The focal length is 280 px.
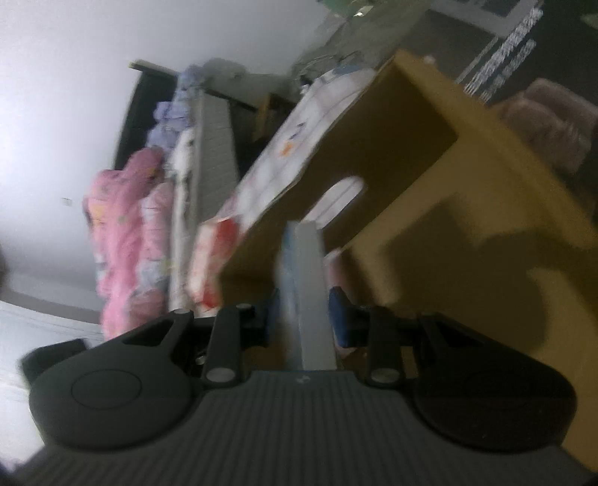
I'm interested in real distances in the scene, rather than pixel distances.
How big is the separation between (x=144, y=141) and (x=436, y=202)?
179.8 cm

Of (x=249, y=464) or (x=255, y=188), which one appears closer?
(x=249, y=464)

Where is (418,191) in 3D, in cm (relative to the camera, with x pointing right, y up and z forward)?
(10.9, 4.2, 24.5)

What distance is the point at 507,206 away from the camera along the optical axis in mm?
176

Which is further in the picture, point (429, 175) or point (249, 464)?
point (429, 175)

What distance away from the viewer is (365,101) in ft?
0.604

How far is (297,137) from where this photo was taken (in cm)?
46.1

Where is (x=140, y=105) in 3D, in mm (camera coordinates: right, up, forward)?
(-1021, 815, 1389)

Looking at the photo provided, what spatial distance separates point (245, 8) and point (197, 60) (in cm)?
42.5

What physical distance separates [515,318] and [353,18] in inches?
58.98

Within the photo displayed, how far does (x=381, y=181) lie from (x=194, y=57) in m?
1.633

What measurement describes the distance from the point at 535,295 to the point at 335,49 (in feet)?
4.853

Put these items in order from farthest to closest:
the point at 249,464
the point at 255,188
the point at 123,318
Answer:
the point at 123,318 → the point at 255,188 → the point at 249,464

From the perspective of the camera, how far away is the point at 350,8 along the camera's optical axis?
1.034m

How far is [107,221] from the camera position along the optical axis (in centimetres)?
129.0

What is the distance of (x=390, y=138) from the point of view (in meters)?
0.210

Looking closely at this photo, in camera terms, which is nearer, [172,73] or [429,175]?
[429,175]

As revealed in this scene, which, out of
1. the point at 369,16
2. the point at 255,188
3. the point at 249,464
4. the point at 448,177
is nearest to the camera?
the point at 249,464

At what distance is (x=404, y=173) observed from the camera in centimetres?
24.2

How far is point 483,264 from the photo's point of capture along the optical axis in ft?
0.614

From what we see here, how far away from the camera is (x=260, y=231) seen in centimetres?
26.6

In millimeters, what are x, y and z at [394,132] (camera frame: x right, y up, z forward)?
(73, 83, 205)

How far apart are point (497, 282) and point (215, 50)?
1748 mm
